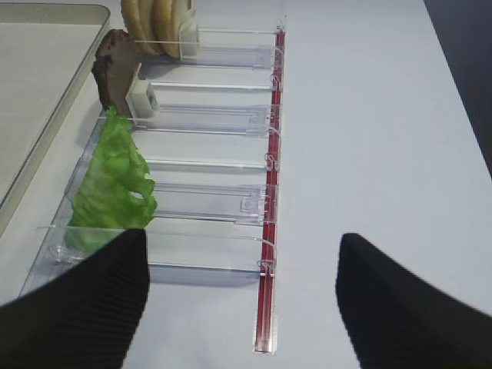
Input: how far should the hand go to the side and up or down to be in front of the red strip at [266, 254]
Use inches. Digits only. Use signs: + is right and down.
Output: [+0.6, +4.0]
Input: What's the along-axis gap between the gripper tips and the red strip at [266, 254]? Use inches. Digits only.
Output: 5.8
